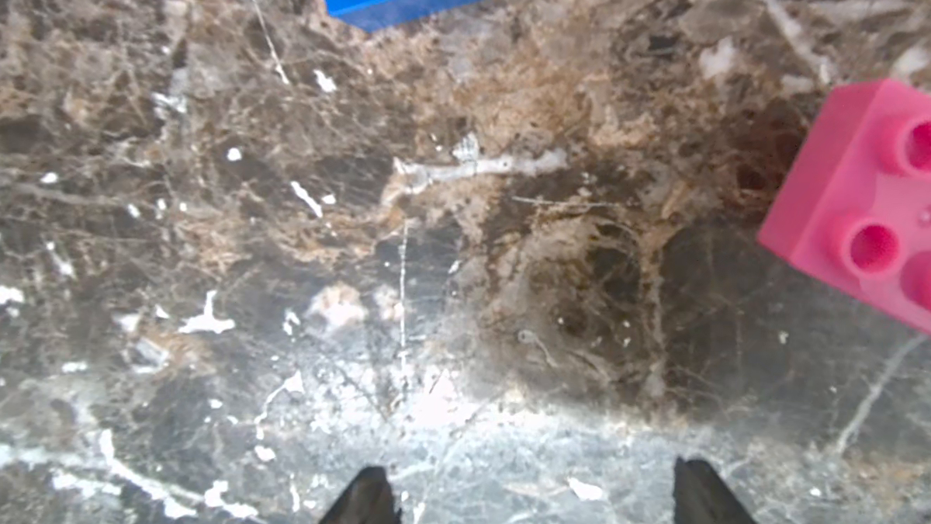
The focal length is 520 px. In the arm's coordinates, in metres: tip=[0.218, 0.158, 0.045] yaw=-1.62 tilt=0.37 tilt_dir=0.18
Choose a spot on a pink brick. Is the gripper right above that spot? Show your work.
Pink brick: pixel (917, 202)
Going straight down, the gripper lands at: (550, 392)
Error right in the image ≈ 0.061 m
Error up in the image ≈ 0.051 m
Image right, in the arm's axes = (cos(yaw), sin(yaw)) = (cos(-1.62), sin(-1.62)) = (-0.049, -0.999)
Image up, in the arm's axes = (-sin(yaw), cos(yaw)) = (0.999, -0.049)
Move = error right · image right + error up · image up = 0.061 · (-0.049, -0.999) + 0.051 · (0.999, -0.049) = (0.048, -0.063) m
Target = tip + move = (0.218, 0.158) + (0.048, -0.063) = (0.266, 0.095) m
Length of the move = √(0.048² + (-0.063)²) = 0.079 m
Lined up (within 0.02 m)? 0.079 ≥ 0.02, so no
